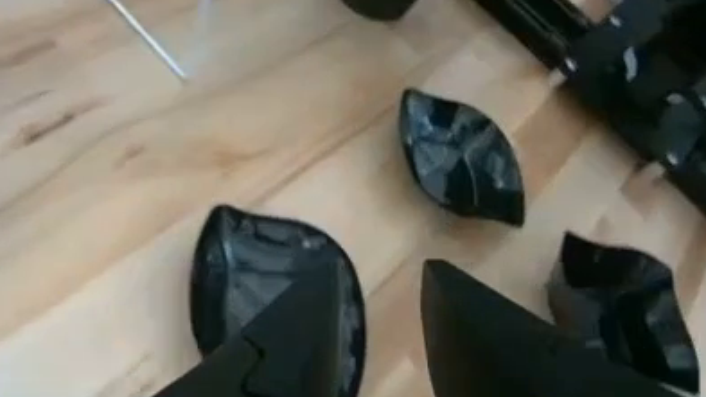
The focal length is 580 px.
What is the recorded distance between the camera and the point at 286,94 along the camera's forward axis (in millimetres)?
370

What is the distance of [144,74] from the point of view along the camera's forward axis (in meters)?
0.336

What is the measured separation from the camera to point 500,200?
1.186 feet

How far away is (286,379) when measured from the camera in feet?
0.206

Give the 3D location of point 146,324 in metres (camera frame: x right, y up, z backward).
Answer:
(-0.096, -0.058, -0.267)

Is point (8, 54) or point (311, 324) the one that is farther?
point (8, 54)

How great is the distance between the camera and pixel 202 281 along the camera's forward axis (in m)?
0.264

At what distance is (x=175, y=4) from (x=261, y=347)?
0.349 m

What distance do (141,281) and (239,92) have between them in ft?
0.446

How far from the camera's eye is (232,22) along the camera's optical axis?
383 mm

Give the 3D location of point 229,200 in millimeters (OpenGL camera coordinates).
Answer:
(-68, -1, -316)

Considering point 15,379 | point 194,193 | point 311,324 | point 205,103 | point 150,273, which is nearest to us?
point 311,324

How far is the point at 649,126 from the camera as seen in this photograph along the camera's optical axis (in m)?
0.471

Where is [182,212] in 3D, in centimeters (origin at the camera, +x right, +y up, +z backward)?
(-9.0, -0.7, -30.2)

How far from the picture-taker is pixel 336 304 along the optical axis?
0.090 meters

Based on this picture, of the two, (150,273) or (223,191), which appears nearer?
(150,273)

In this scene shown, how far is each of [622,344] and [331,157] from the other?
20.2 centimetres

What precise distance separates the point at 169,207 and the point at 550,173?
274 millimetres

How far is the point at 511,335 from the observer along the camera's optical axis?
7.6 cm

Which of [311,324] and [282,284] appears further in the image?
[282,284]

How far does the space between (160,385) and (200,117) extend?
0.153m

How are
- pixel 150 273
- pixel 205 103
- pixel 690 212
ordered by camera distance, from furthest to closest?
pixel 690 212, pixel 205 103, pixel 150 273

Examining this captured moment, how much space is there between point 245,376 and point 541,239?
1.171 feet
